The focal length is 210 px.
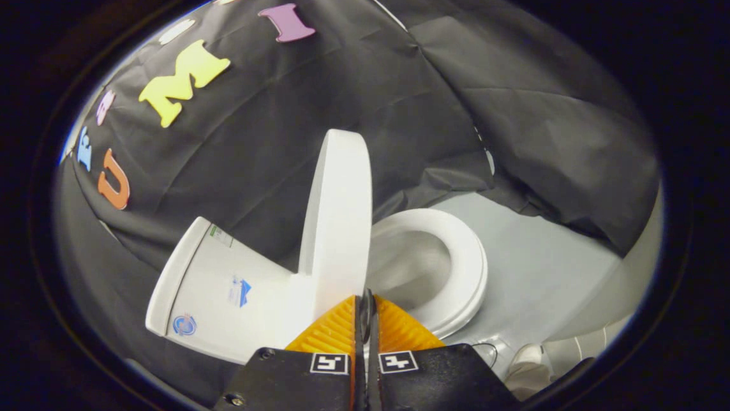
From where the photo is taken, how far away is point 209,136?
612 mm

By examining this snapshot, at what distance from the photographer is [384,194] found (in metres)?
1.063

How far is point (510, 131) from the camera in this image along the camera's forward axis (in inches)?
20.68

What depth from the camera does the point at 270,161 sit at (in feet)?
2.606

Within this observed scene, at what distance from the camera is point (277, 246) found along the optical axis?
1.068 metres

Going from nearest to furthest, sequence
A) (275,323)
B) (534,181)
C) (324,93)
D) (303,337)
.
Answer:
(303,337) < (275,323) < (534,181) < (324,93)

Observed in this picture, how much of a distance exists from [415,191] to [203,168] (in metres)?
1.065

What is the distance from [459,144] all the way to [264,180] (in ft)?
3.093

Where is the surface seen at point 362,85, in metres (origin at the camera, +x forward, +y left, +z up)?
(0.711, 0.010, 0.569)

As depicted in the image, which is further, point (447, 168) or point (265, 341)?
point (447, 168)

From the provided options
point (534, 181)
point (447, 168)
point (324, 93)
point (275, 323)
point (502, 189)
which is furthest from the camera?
point (447, 168)

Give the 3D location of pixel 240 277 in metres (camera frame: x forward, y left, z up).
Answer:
(0.390, 0.295, -0.192)

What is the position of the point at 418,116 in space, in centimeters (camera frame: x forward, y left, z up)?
(82.4, -23.9, 46.2)

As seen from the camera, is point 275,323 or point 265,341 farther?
point 275,323

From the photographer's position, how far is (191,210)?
0.745 metres

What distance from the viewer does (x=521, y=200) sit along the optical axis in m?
0.729

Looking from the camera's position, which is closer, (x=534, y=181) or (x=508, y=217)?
(x=534, y=181)

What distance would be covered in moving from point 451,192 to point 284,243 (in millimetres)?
986

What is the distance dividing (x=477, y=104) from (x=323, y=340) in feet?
2.666

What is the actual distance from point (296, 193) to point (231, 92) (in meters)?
0.619

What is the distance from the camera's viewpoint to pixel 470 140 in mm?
877

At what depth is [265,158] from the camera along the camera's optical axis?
780mm

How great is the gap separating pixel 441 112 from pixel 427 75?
212mm
